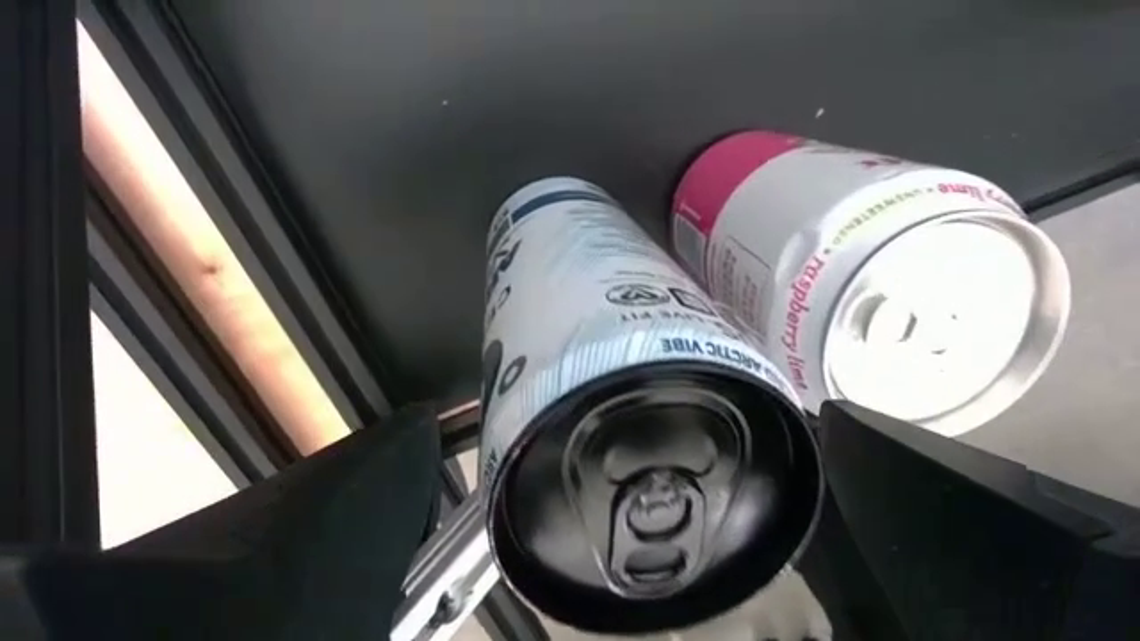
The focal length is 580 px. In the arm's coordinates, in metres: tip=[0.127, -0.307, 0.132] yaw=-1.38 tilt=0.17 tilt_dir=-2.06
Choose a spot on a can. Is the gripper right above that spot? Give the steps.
Can: pixel (880, 264)
Going straight down, the gripper lands at: (628, 426)
Offset right in the image ≈ 0.055 m
Offset up in the image ≈ 0.025 m
Image right, in the arm's axes = (cos(yaw), sin(yaw)) = (cos(-1.38), sin(-1.38)) = (0.190, -0.982)
Image up, in the arm's axes = (-sin(yaw), cos(yaw)) = (0.982, 0.190)
Move = offset right · image right + offset up · image up = 0.055 · (0.190, -0.982) + 0.025 · (0.982, 0.190) = (0.035, -0.049) m
New position = tip + move = (0.127, -0.307) + (0.035, -0.049) = (0.162, -0.356) m
Distance to move = √(0.035² + (-0.049)²) = 0.060 m
Lined up (within 0.02 m)? 0.060 ≥ 0.02, so no
